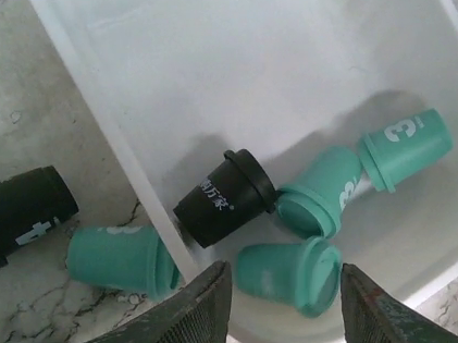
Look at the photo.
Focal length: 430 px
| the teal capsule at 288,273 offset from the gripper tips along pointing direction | 2.0 cm. |
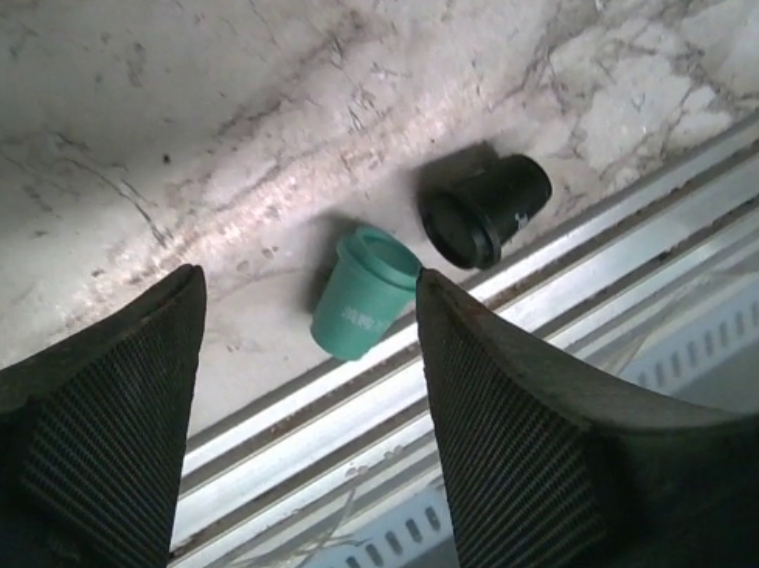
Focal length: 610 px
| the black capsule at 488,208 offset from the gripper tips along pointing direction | 5.6 cm. |
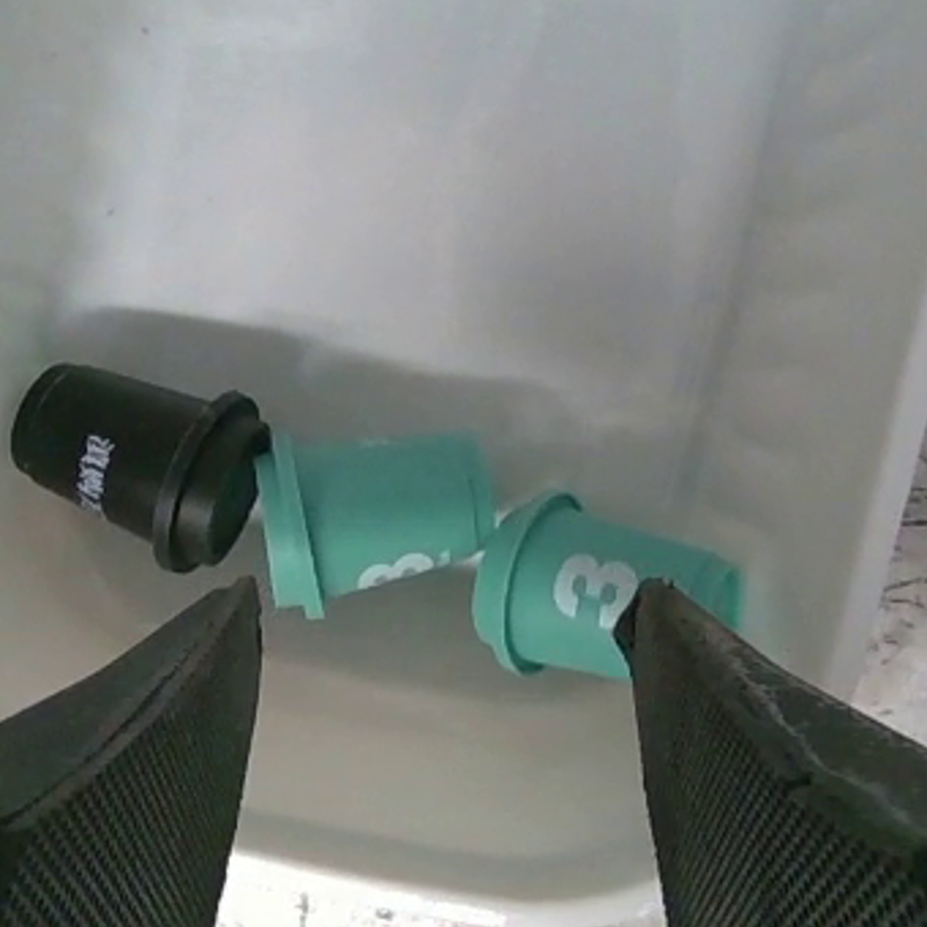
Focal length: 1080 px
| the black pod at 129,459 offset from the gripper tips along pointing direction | 4.7 cm. |
